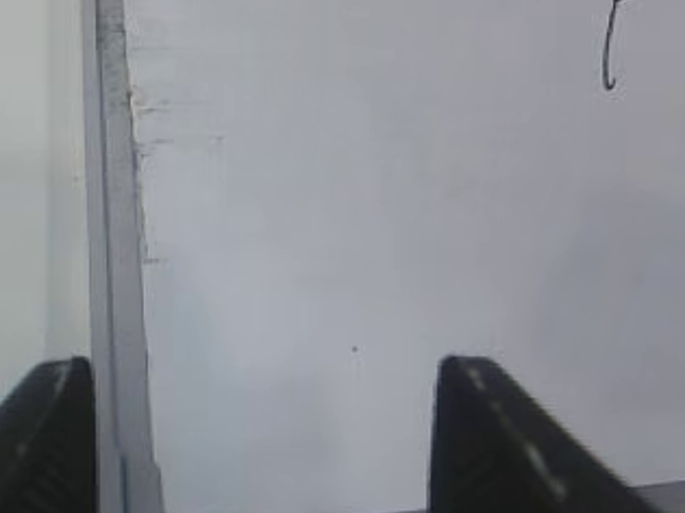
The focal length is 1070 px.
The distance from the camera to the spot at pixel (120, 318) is 34.7 cm.
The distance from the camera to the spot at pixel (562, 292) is 36.5 cm.
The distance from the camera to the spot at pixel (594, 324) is 36.0 cm.
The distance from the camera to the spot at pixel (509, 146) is 39.7 cm.
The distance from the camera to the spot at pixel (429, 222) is 37.6 cm.
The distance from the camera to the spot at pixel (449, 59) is 41.8 cm.
